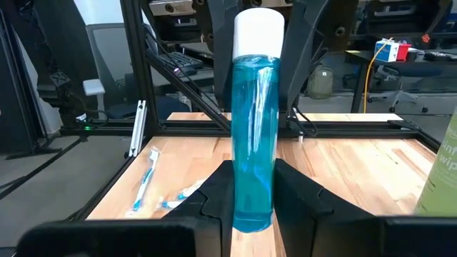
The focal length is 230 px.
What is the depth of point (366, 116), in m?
0.757
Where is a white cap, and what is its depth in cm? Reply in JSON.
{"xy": [259, 21], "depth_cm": 9.4}
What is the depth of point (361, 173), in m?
0.487
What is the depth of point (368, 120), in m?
0.716
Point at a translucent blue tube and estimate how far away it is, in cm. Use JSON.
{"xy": [255, 68], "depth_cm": 9.2}
